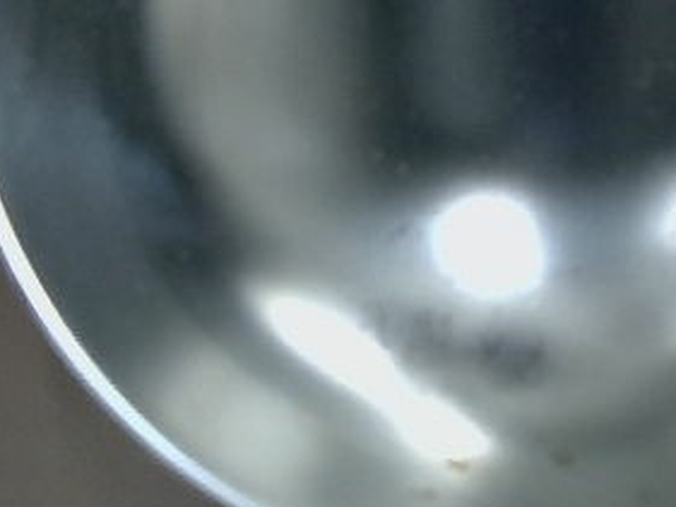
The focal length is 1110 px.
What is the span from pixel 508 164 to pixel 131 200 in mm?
41

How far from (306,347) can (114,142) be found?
0.030m

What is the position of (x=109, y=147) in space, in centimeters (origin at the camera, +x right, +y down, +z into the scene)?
(-2.4, -1.1, 12.0)

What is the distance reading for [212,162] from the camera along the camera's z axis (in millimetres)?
123

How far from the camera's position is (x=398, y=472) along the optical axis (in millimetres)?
113

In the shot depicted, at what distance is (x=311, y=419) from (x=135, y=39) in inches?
1.75

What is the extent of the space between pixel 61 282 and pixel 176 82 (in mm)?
25

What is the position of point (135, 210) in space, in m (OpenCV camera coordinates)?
(-0.021, -0.004, 0.120)

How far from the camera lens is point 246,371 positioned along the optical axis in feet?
0.388

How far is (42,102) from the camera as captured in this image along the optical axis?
11.8 centimetres

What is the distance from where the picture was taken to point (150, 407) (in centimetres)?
11.3

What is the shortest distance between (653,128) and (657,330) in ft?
0.075

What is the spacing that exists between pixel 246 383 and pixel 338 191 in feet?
0.077

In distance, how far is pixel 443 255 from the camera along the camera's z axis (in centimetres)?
12.3

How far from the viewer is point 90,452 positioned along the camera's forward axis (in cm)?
16.5

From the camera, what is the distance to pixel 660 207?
0.407ft

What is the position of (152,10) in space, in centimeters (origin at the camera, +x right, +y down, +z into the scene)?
(-2.0, -2.6, 12.3)

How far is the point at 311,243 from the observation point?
4.84 inches
